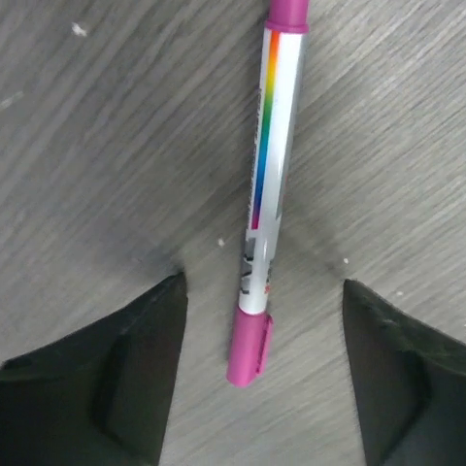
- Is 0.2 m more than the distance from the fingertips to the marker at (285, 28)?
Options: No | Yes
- Yes
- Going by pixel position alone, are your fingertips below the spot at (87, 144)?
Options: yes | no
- yes
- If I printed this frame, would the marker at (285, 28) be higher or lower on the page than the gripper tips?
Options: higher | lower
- higher
